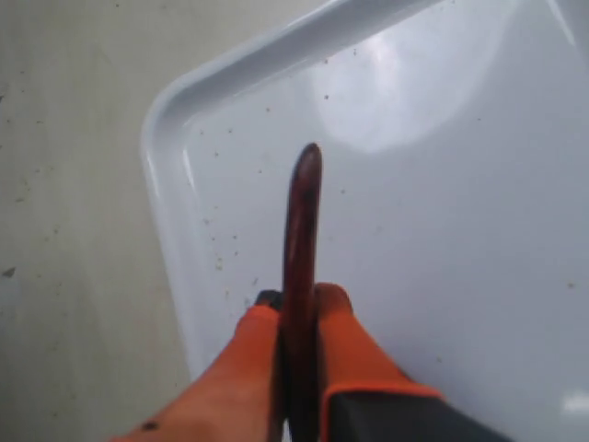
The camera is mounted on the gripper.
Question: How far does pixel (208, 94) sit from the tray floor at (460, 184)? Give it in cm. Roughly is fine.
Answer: 12 cm.

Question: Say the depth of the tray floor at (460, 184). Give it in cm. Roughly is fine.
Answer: 17 cm.

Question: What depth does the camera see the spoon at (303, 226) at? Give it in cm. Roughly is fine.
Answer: 9 cm.

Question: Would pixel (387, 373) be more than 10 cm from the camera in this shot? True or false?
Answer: False.

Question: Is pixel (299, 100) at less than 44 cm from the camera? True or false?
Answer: True.

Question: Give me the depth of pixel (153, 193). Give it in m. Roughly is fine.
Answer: 0.21 m.

